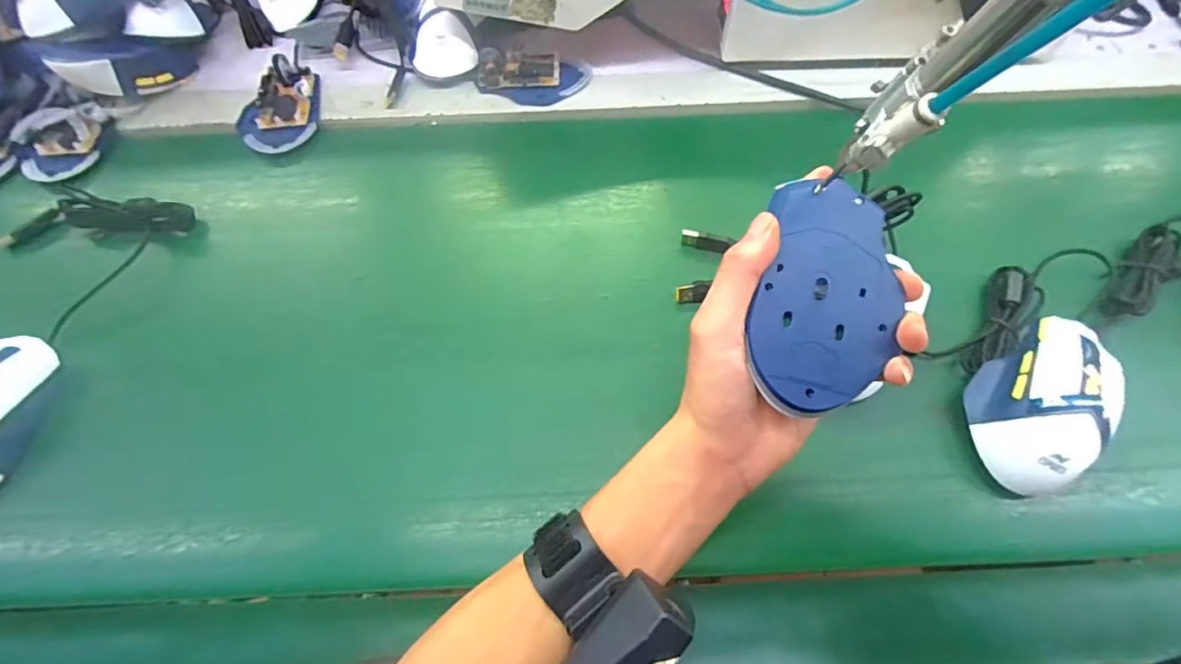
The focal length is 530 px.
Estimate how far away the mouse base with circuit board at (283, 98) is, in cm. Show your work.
Opposite edges: (309, 68), (260, 153)
Real span ≈ 9.4 cm
Span in the image = √((309 − 260)² + (153 − 68)²) = 98 px
Distance = focal length × real span / span in the image = 530 × 9.4 / 98 = 50.8 cm
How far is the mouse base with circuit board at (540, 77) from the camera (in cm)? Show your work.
Opposite edges: (477, 72), (586, 85)
Real span ≈ 10.8 cm
Span in the image = √((586 − 477)² + (85 − 72)²) = 110 px
Distance = focal length × real span / span in the image = 530 × 10.8 / 110 = 52.0 cm
